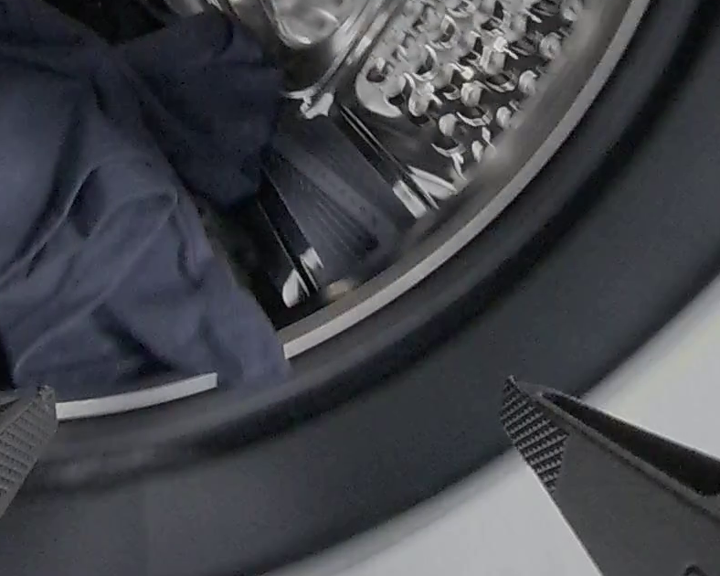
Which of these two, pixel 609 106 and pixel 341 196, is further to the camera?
pixel 341 196

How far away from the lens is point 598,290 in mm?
154

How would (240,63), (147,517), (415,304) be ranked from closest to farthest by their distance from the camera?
(147,517)
(415,304)
(240,63)

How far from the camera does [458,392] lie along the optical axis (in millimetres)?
174

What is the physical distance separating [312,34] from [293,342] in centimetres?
24.3

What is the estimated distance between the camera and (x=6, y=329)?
0.152 m

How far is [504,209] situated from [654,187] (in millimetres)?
55

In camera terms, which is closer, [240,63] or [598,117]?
[598,117]

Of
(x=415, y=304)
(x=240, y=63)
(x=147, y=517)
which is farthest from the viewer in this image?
(x=240, y=63)

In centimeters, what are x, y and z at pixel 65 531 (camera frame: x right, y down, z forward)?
(-8.3, 7.9, 12.4)

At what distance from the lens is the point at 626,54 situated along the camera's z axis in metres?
0.137

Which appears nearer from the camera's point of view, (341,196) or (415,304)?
(415,304)

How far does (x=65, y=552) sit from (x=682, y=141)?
0.706 feet

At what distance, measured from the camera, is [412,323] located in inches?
7.31

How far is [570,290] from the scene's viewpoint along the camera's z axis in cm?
16.0

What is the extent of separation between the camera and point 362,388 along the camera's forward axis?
18.1 cm

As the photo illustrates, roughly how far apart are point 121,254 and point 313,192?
14.4 cm

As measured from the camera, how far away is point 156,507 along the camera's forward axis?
0.469 feet

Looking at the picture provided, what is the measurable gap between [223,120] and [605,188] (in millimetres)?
211

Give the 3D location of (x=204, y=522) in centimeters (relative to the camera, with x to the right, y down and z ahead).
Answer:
(-4.6, 7.8, 14.6)

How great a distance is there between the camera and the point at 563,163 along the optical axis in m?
0.160

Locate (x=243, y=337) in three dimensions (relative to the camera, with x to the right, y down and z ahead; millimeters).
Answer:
(-40, 18, 168)

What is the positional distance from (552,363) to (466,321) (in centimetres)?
3.5
